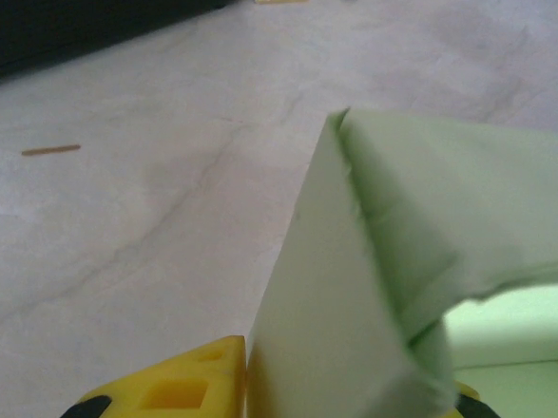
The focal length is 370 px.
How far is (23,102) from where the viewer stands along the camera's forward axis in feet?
0.962

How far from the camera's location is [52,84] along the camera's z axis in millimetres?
306

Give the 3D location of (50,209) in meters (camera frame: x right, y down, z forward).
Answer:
(-0.151, 0.000, 0.244)

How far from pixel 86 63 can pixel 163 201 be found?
167mm

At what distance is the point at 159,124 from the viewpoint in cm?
29.1

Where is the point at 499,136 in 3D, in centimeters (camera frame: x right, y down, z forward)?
(4.8, -1.6, 8.1)

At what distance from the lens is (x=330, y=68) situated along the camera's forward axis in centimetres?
34.4

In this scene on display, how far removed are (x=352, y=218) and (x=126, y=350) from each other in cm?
18.3

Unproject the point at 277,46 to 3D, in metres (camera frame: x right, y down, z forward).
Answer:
(-0.002, -0.154, 0.355)

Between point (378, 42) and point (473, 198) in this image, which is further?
point (378, 42)

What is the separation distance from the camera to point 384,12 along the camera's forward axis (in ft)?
1.315

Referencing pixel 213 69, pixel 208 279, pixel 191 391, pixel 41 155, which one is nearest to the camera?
pixel 191 391

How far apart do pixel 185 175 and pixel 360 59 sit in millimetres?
205

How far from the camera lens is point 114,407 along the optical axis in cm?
6.0

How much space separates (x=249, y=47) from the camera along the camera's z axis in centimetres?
35.1

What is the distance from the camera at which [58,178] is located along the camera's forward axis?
258mm

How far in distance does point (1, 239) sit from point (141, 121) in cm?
12.7

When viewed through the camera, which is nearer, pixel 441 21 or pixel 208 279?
pixel 208 279

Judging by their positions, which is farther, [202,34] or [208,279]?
[202,34]

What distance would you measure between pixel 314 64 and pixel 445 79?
0.403 feet

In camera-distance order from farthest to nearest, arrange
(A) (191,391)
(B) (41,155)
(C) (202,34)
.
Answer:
(C) (202,34) → (B) (41,155) → (A) (191,391)

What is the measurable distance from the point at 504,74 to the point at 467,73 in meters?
0.038

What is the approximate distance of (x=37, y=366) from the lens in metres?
0.193
